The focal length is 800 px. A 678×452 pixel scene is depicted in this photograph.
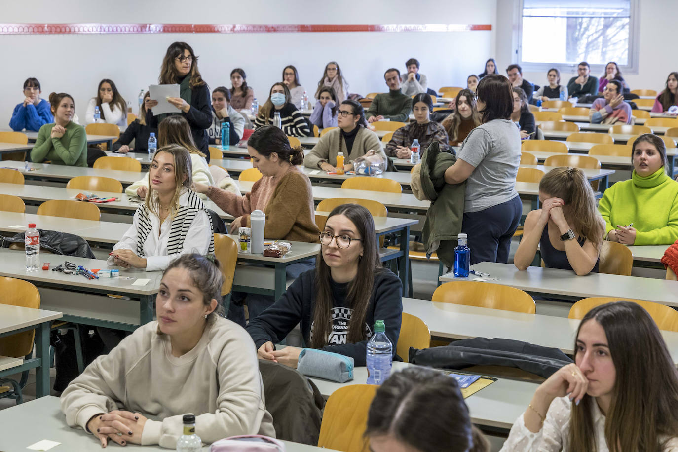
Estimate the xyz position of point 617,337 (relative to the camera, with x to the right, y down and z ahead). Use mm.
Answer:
(645, 258, 1860)

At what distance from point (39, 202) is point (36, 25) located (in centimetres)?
448

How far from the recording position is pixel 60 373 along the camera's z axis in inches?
151

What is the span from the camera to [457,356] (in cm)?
264

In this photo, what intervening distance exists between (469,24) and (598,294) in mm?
15343

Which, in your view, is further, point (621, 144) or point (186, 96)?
point (621, 144)

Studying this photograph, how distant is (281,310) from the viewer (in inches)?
116

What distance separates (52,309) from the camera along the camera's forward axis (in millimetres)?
3775

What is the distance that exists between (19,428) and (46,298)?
63.9 inches

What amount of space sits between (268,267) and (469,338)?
147 cm

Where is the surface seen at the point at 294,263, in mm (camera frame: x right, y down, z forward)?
(-235, 196, 4219)

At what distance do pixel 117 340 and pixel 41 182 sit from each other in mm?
3392

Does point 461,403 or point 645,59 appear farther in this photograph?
point 645,59

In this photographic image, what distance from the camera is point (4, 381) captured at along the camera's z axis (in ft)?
10.4

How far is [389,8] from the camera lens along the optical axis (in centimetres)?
1535

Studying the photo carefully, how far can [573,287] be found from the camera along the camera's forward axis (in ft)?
11.7

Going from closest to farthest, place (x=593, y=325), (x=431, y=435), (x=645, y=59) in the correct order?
(x=431, y=435), (x=593, y=325), (x=645, y=59)

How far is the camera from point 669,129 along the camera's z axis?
899 cm

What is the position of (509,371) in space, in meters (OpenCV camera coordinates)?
(0.56, 0.48, 2.65)

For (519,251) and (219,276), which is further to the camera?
(519,251)

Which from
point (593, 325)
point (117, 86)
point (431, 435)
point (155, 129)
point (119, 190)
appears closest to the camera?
point (431, 435)

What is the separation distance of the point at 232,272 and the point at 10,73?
6.45 m

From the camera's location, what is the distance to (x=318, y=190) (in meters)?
5.85
